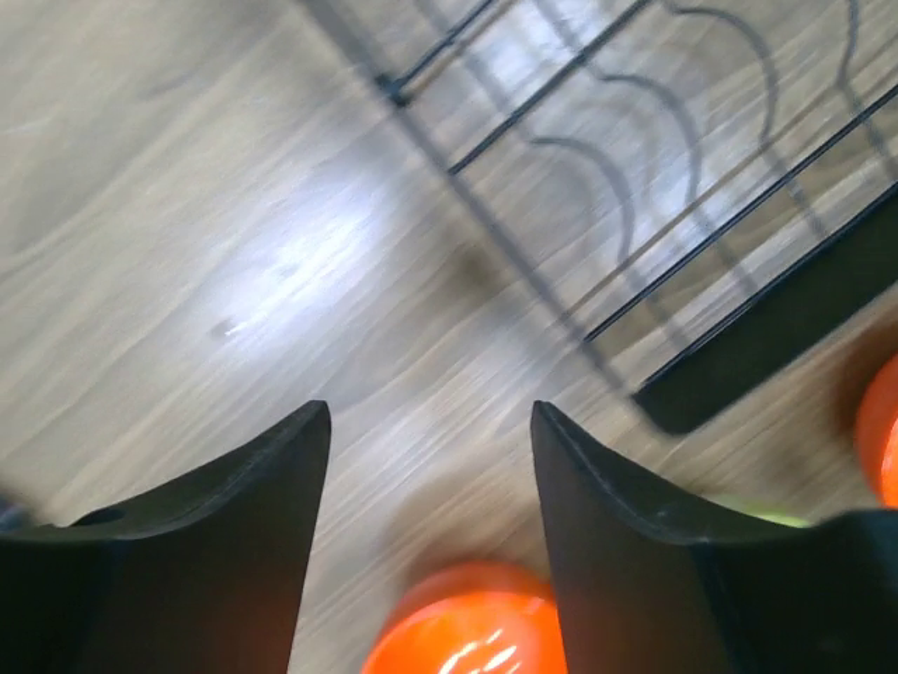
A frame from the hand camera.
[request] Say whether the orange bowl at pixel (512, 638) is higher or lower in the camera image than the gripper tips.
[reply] lower
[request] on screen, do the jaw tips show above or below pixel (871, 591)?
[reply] above
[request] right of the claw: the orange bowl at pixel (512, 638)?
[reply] yes
